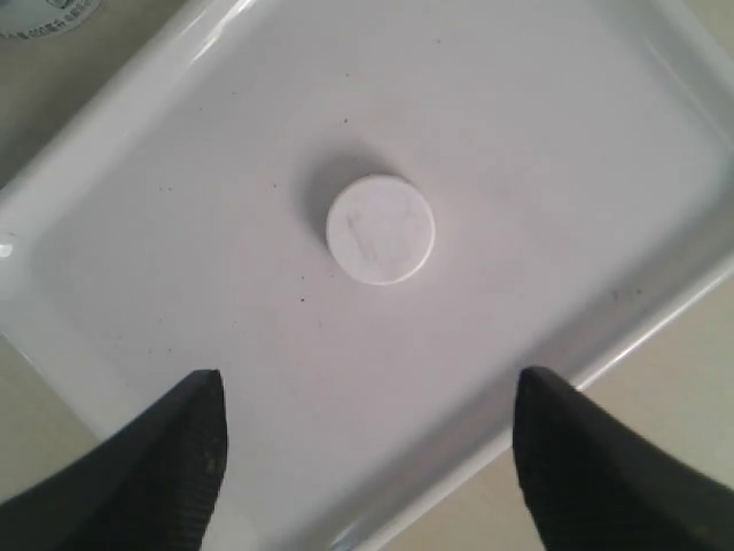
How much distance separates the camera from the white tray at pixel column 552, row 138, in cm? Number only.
20.7
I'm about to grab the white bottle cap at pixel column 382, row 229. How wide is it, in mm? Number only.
40
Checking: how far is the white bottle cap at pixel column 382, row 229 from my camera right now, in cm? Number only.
20.6
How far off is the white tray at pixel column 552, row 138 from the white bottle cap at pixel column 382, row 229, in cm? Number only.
7.0
